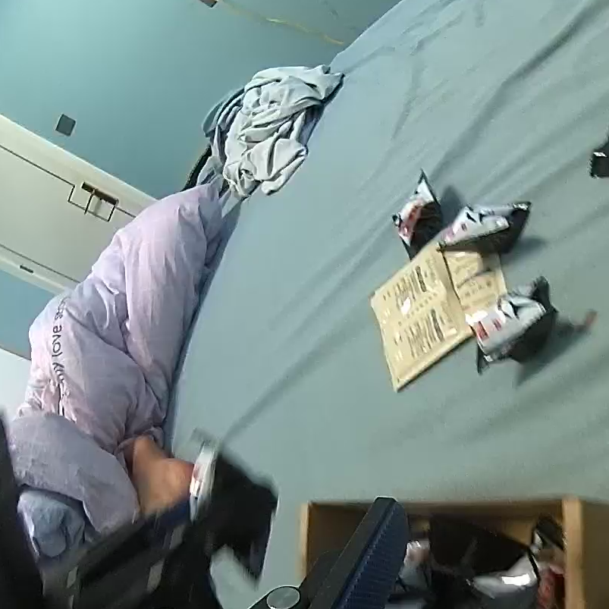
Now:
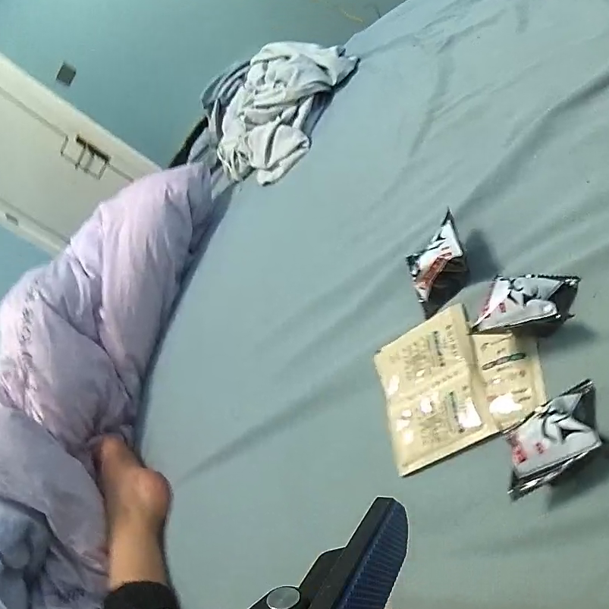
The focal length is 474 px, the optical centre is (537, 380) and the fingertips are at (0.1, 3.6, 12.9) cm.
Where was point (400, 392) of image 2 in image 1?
[391, 321]
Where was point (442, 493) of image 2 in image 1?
[429, 396]
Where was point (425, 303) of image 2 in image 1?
[408, 247]
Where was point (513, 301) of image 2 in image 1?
[472, 220]
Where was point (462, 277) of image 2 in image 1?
[437, 222]
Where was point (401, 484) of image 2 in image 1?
[396, 398]
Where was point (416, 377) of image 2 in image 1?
[404, 306]
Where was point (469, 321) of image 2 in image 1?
[441, 247]
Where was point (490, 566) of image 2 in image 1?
[471, 451]
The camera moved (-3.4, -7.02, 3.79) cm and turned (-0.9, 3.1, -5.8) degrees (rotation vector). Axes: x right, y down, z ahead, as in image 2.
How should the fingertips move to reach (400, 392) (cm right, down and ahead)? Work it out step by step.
Same point in image 1: (391, 321)
Lens distortion: small
Without the rotation = (391, 321) rotated by (0.9, -3.1, 5.8) degrees = (369, 296)
Disparity in y = 296 − 392 = -96 px
Pixels from centre = 296 − 380 = -84 px
Depth = (focal length × move down − pixels from centre × move ahead) ÷ disparity = (474 × (-7.02) − (-84) × 3.79) ÷ (-96) = (-3327.48 − (-318.36)) ÷ (-96) = -3009.12 ÷ (-96) = 31.3 cm
Right of the camera ≈ -9.4 cm
Down from the camera ≈ 0.8 cm
From the fingertips = (right, down, depth) − fingertips = (-9.4, 0.8, 31.3) − (0.1, 3.6, 12.9) = (-9.5, -2.8, 18.4) cm
Between the fingers? no
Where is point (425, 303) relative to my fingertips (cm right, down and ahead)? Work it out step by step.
Same point in image 1: (408, 247)
Lens distortion: too large to triangulate
Depth ≈ 32.2 cm
Right of the camera ≈ -7.9 cm
Down from the camera ≈ -5.3 cm
From the fingertips = (right, down, depth) − fingertips = (-7.9, -5.3, 32.2) − (0.1, 3.6, 12.9) = (-8.0, -8.9, 19.3) cm
Between the fingers? no
